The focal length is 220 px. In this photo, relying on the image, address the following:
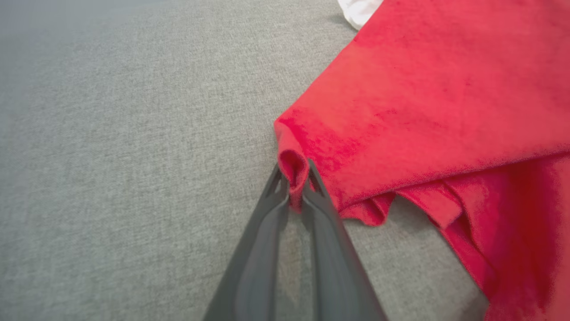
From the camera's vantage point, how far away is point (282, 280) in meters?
0.09

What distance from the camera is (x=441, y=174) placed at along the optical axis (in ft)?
0.29

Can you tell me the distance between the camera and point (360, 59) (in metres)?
0.14

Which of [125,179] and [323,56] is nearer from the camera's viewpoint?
[125,179]

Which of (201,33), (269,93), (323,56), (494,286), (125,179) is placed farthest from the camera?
(201,33)

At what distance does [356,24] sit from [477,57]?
3.83 inches

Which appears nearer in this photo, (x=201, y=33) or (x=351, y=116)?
(x=351, y=116)

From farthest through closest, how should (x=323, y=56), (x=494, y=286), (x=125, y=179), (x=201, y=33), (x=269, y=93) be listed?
(x=201, y=33)
(x=323, y=56)
(x=269, y=93)
(x=125, y=179)
(x=494, y=286)

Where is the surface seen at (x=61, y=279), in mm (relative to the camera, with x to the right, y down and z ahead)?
(-93, 53, 85)

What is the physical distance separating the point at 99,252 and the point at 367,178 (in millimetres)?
121

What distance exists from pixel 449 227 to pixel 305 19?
0.610ft

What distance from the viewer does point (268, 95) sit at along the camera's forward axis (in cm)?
13.7

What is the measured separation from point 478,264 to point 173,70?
0.20 metres

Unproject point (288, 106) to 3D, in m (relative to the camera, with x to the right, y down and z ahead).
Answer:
(0.003, -0.028, 0.132)

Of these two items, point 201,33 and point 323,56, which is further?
point 201,33

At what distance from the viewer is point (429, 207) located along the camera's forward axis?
8.5 cm

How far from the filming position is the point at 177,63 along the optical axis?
0.509 ft

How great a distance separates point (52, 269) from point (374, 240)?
0.457 feet

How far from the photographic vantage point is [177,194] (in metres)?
0.10

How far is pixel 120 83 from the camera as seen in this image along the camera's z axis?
0.476 feet

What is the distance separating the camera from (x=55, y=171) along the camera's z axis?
0.11m

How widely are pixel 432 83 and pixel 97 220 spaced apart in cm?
17.7

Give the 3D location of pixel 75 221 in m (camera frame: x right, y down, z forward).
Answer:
(-0.097, 0.032, 0.097)
